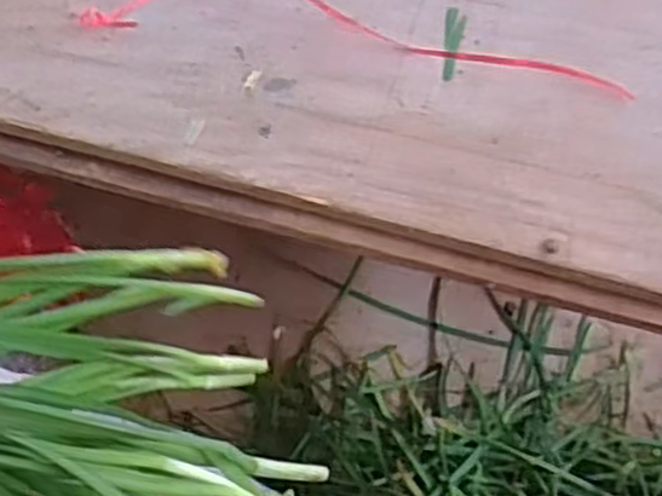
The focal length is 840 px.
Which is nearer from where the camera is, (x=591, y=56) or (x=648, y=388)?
(x=591, y=56)

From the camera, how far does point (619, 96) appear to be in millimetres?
473

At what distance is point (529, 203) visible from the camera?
1.440 feet

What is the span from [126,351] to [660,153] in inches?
11.86

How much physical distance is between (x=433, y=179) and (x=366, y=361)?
1.263 ft

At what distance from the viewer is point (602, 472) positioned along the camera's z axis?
2.376 ft

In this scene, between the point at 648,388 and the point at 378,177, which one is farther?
the point at 648,388

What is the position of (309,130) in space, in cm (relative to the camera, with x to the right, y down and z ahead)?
(-1.2, -6.5, 46.3)

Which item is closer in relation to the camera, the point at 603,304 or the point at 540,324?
the point at 603,304

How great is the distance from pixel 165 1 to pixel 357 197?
18.3 centimetres

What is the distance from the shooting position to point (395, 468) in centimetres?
70.1

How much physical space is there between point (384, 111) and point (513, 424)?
39.8 centimetres

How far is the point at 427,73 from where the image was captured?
0.48 m

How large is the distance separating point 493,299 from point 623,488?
8.27 inches

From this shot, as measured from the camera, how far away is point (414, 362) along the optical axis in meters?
0.81

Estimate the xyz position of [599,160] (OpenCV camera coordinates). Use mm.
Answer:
(140, -46, 454)

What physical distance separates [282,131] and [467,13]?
13.8 cm

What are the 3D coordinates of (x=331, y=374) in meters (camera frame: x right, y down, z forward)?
(-0.001, 0.119, 0.800)

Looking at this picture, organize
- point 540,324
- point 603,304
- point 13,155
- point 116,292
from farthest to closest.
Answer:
point 540,324 > point 13,155 > point 603,304 > point 116,292

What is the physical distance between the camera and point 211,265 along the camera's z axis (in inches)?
14.17

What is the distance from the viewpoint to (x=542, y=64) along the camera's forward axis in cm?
48.5

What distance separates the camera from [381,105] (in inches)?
18.60

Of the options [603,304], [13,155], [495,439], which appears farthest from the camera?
[495,439]
